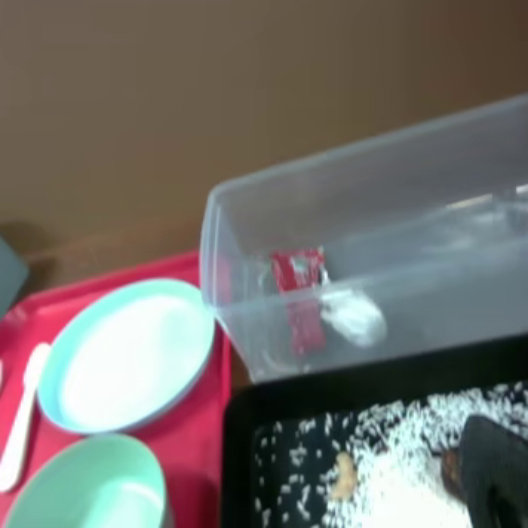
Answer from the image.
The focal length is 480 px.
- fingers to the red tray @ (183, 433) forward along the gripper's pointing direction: 22 cm
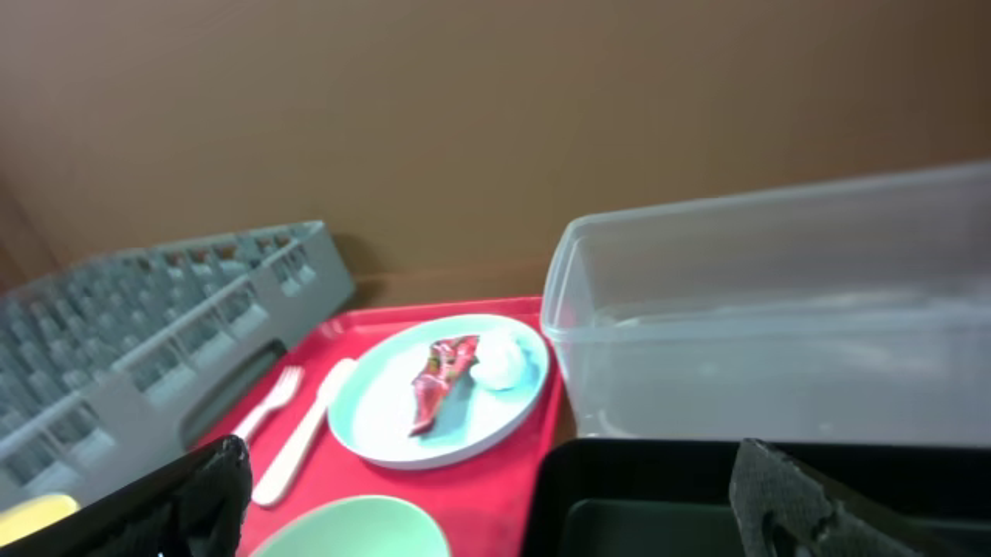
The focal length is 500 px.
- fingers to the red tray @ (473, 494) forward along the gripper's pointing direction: 16 cm
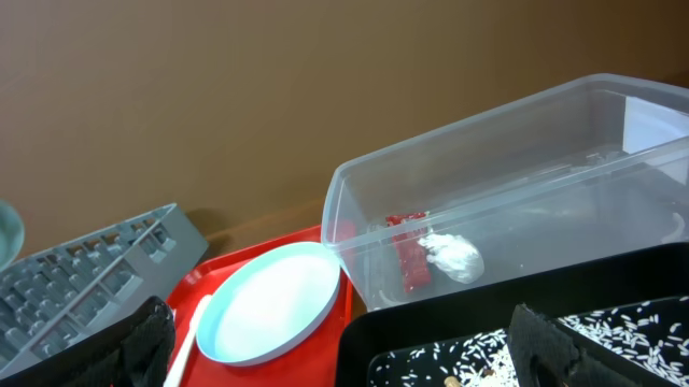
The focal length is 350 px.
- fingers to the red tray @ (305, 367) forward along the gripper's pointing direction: 15 cm
